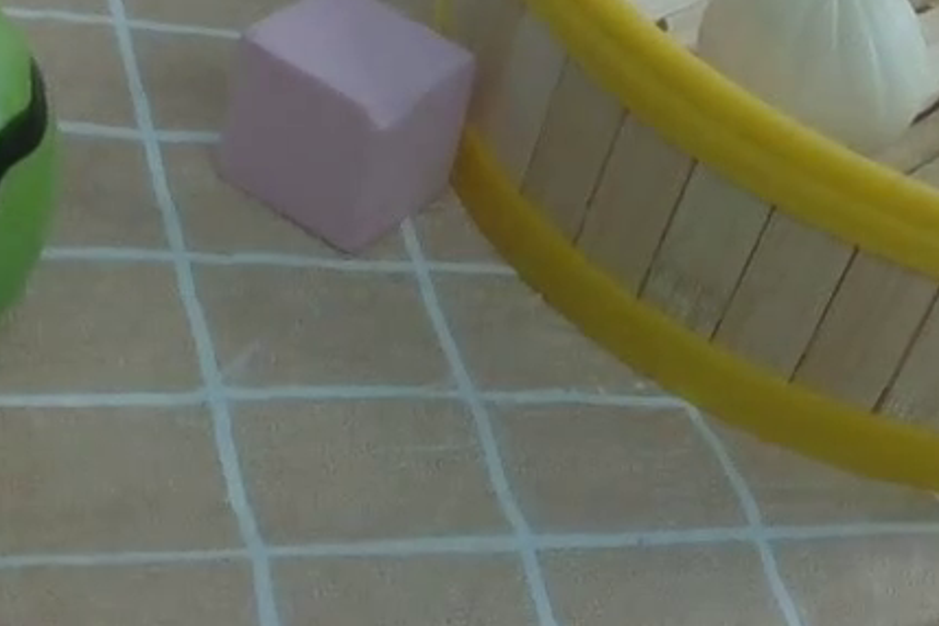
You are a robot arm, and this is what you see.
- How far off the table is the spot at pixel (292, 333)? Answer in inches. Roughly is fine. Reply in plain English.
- It's 0 inches up.
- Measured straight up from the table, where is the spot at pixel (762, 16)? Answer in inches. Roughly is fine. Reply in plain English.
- Its height is 2 inches.
